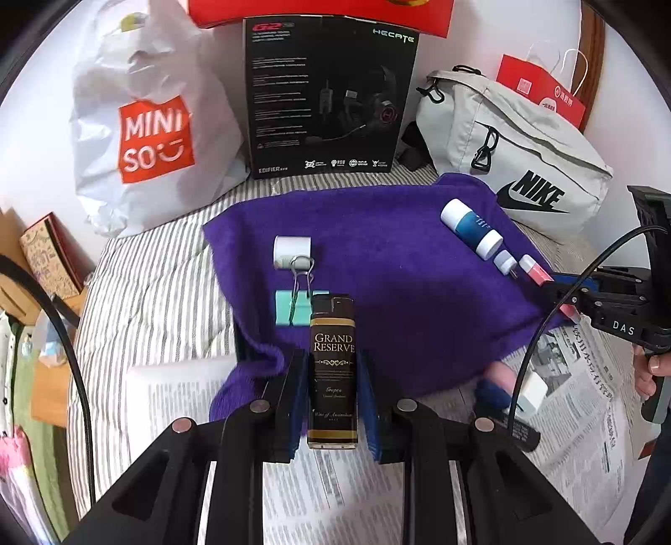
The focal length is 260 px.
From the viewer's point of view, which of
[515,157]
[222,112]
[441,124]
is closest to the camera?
[222,112]

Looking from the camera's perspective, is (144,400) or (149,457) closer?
(149,457)

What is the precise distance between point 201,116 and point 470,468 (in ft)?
0.984

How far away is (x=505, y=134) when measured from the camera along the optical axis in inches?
9.60

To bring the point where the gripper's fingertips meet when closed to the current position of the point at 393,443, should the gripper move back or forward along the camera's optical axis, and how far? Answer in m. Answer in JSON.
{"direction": "back", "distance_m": 0.065}

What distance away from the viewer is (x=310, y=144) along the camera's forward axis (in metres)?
0.303

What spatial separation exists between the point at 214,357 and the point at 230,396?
0.201ft

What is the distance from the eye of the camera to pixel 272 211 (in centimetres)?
24.5

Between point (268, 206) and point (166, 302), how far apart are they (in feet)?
0.456

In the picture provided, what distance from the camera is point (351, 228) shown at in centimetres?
27.0

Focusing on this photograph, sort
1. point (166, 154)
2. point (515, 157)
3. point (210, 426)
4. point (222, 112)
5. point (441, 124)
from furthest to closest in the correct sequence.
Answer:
point (441, 124)
point (515, 157)
point (222, 112)
point (166, 154)
point (210, 426)

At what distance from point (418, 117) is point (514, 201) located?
0.201 metres

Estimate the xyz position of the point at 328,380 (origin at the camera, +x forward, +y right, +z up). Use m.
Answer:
(0.113, -0.002, -0.041)

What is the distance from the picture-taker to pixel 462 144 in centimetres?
27.9

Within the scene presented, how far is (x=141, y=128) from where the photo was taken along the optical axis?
156 millimetres

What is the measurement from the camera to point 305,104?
253 mm

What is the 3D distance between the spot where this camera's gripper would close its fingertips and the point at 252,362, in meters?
0.056

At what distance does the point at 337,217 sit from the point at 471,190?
19.4cm

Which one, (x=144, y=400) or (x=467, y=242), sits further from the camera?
(x=467, y=242)

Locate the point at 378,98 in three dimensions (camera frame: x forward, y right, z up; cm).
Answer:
(25.9, 6.0, 24.9)

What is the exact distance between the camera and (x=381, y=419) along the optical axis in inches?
2.85

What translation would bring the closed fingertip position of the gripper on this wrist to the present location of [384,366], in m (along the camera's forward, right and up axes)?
(0.055, 0.040, -0.022)

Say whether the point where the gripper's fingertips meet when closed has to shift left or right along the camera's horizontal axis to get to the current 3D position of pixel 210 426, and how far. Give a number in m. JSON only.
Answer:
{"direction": "left", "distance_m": 0.039}

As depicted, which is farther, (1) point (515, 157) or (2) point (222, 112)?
(1) point (515, 157)

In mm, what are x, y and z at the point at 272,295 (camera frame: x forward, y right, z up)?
(215, -50, -4)

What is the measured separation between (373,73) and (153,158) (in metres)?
0.268

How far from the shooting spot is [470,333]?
0.676 ft
